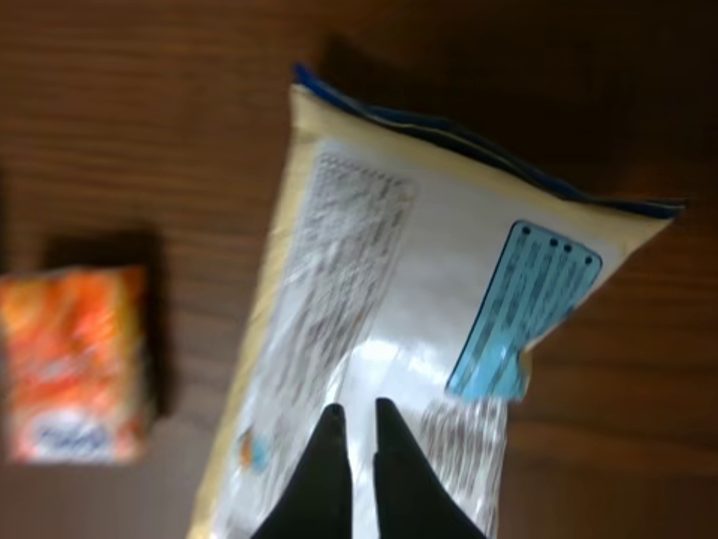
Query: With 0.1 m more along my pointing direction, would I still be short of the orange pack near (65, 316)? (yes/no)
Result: No
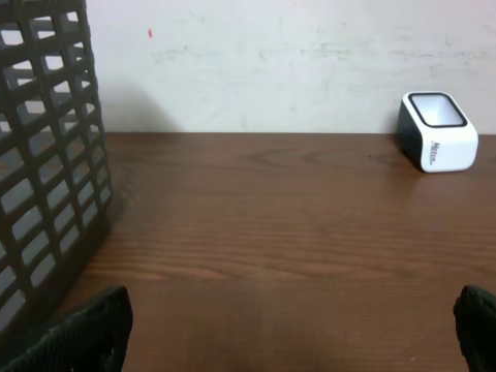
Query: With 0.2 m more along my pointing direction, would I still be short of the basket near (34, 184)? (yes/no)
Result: No
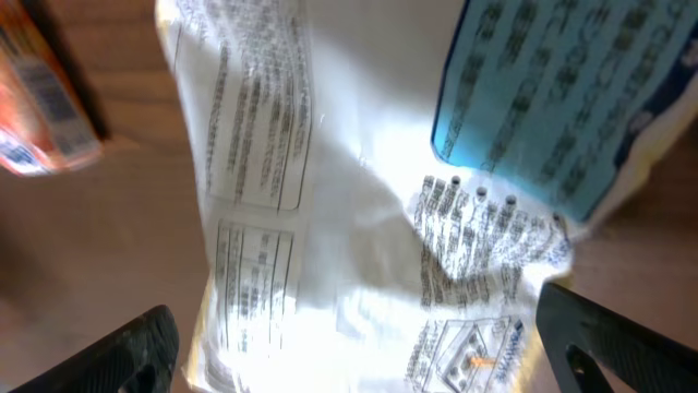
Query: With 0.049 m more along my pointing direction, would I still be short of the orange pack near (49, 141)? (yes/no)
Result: Yes
